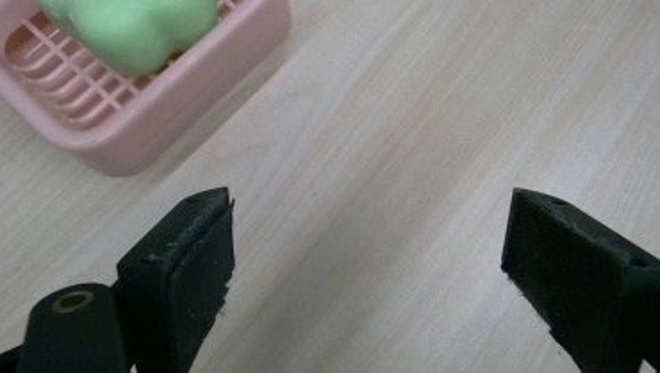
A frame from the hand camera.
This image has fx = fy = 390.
Q1. Of pixel column 541, row 259 and pixel column 368, row 352, which one is farther from the camera?
A1. pixel column 368, row 352

Q2. Tell me how far into the scene pixel column 341, row 174 sits, measured from the camera. Use centimetres.
A2. 17.8 cm

Q3. How far is pixel column 462, row 198 from where the picture was taken, in centimetres?
A3. 17.7 cm

Q4. If I drew a straight line from pixel column 70, row 256 to pixel column 541, row 259, how long would it be, in centimetres?
A4. 17.8 cm

